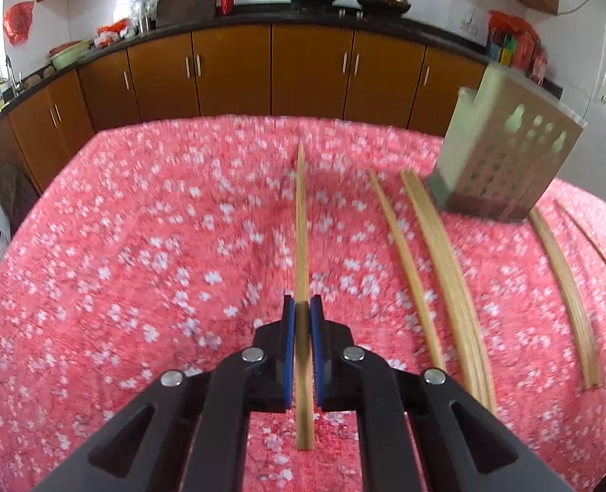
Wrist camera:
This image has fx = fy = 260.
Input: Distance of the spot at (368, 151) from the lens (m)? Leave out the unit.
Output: 0.274
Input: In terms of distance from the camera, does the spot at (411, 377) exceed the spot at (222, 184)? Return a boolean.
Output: False
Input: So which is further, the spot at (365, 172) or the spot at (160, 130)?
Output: spot at (160, 130)
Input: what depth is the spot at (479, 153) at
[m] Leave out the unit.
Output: 0.168
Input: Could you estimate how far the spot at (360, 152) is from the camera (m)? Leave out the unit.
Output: 0.270
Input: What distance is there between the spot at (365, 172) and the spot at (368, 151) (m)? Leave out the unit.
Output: 0.045
